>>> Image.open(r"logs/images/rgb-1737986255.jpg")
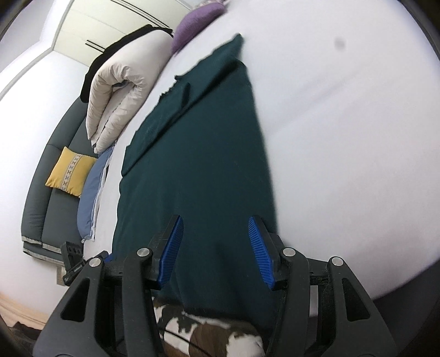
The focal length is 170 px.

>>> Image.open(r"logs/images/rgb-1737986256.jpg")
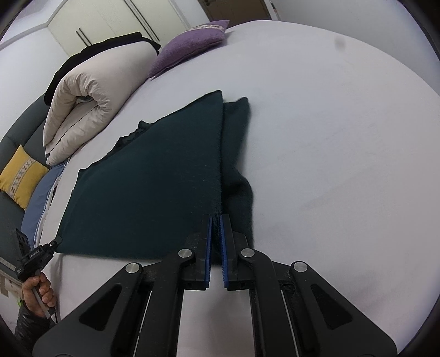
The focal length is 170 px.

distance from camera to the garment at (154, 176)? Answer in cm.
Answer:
24.4 centimetres, roughly.
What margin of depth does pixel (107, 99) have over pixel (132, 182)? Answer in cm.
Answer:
30.5 centimetres more distance.
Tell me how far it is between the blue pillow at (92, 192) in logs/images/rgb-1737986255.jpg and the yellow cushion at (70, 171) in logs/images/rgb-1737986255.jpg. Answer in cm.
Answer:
~43.3 centimetres
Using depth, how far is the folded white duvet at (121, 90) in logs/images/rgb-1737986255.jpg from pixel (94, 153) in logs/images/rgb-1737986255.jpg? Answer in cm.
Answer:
78.4 centimetres or so.
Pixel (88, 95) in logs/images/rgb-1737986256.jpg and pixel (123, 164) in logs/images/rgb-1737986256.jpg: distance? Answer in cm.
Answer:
68.3 centimetres
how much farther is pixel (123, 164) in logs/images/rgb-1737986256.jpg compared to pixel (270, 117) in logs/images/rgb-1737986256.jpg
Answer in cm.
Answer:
It's 5.9 centimetres farther away.
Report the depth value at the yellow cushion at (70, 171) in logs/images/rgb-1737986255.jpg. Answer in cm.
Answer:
It's about 105.5 centimetres away.
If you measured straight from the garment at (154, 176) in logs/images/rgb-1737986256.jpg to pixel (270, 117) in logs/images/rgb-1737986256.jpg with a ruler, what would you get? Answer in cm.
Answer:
Around 20.1 centimetres, point to point.
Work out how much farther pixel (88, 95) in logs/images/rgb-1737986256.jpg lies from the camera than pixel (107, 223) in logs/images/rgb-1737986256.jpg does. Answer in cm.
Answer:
Looks like 36.9 centimetres.
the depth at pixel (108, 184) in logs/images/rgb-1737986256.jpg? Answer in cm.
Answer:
29.3 centimetres, roughly.
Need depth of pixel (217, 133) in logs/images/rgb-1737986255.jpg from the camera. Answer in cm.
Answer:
Maybe 26.0 centimetres.
